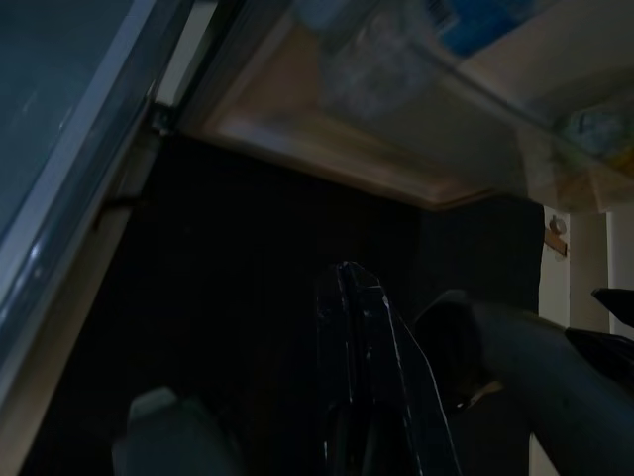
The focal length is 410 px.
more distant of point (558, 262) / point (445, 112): point (558, 262)
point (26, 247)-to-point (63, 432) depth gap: 21.6 cm
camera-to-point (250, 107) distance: 46.3 cm
